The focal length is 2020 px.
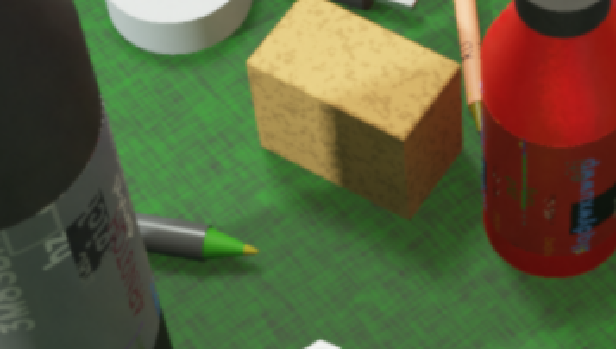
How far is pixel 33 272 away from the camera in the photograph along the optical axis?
57.1 cm

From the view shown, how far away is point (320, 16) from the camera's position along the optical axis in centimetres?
71.0

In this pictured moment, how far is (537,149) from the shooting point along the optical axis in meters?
0.64

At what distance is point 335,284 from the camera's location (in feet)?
2.32

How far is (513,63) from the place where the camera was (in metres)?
0.62
